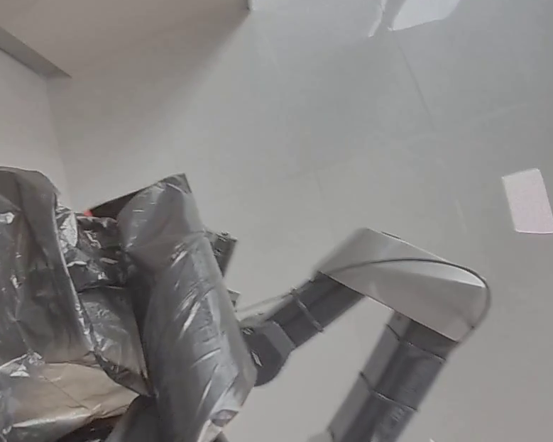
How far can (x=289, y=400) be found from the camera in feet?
3.545

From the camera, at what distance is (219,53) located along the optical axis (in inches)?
43.86

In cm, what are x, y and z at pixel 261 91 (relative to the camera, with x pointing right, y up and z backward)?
(-3.4, 39.6, -111.3)

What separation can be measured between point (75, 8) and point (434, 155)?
1108 mm

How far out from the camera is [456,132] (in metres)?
1.119

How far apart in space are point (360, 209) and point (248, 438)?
0.776m

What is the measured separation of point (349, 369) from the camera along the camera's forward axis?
42.73 inches

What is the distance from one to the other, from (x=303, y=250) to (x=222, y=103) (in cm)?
50.9

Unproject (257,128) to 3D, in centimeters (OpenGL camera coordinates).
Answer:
(-5.1, 27.9, -111.1)

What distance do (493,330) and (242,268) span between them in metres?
0.814

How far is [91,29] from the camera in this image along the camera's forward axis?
2.980 ft

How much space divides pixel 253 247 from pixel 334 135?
0.410m

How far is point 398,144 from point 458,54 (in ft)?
1.245

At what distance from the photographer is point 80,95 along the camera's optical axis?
1108 mm

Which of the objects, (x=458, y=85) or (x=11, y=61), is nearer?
(x=11, y=61)

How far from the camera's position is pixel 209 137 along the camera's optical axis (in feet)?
3.640

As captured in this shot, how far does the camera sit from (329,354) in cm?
108.6

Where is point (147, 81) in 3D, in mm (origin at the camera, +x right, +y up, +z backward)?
(-406, 465, -1110)

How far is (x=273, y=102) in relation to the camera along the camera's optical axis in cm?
111.3
